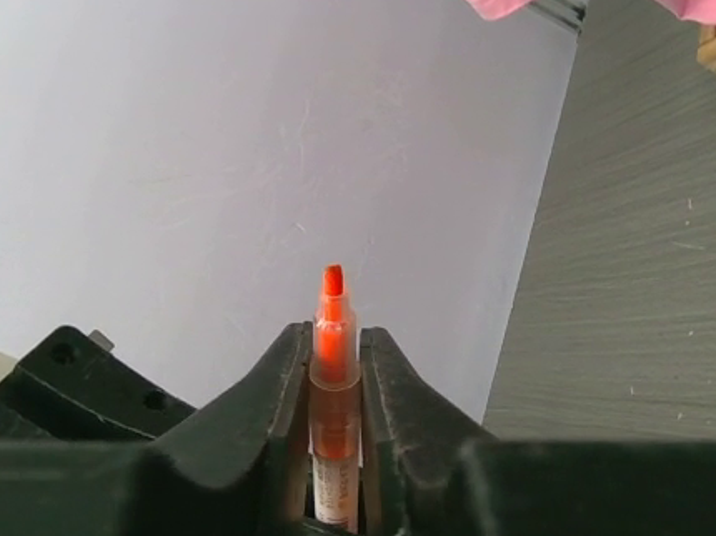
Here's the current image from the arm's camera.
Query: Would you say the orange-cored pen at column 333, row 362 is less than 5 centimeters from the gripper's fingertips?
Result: Yes.
